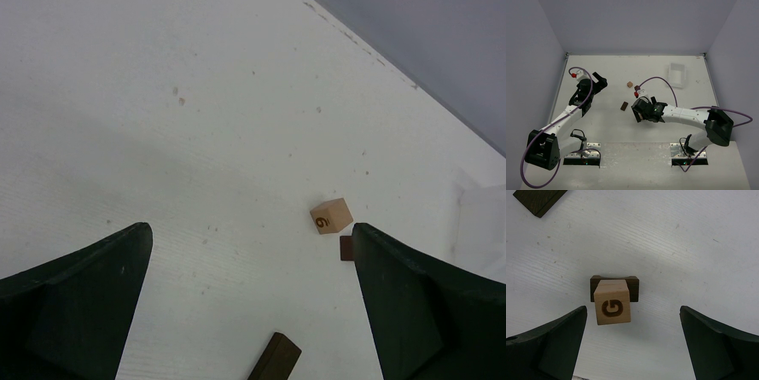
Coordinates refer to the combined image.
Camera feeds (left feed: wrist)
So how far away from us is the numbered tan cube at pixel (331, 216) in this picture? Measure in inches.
14 inches
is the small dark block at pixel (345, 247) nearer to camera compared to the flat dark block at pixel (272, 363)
no
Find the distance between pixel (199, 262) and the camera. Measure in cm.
30 centimeters
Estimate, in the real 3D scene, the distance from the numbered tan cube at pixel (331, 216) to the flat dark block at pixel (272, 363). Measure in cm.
16 centimeters
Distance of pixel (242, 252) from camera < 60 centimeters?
yes
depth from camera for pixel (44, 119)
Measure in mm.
264 millimeters
